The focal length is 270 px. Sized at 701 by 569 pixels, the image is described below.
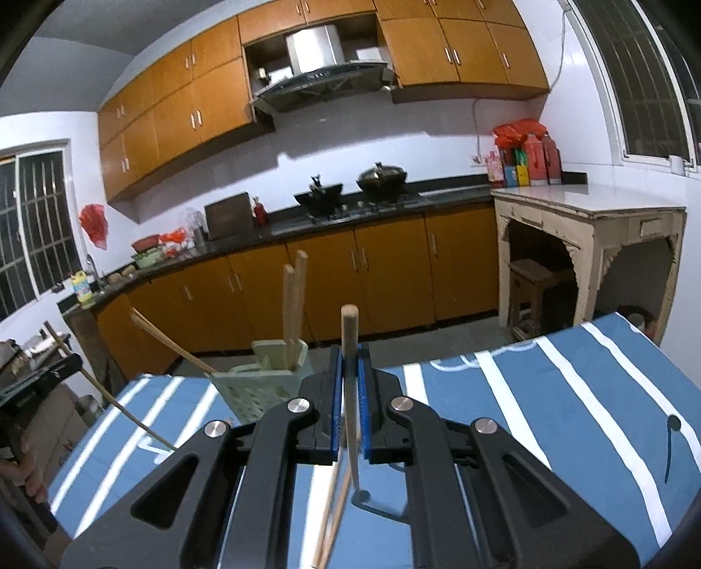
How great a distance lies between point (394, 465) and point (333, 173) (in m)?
1.847

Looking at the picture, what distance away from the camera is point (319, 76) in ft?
3.926

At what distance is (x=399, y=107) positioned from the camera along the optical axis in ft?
5.260

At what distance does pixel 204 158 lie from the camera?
1768mm

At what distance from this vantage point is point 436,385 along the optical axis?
1.291 feet

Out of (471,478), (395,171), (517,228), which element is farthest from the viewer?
(395,171)

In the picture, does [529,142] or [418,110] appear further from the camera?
[418,110]

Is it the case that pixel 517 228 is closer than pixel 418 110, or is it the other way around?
pixel 517 228

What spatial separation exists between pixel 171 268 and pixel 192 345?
24.44 inches

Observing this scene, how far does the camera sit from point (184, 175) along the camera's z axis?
6.110 feet

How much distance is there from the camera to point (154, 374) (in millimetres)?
1480

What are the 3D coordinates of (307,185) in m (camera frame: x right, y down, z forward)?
(-0.305, -0.713, 1.853)

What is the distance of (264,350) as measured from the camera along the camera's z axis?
0.342m

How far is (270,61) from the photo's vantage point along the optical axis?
1469 millimetres

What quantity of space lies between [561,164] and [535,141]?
1.099ft

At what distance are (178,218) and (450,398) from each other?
2.456m

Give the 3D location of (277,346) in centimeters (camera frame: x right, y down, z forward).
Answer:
(-9.3, 8.0, 33.4)
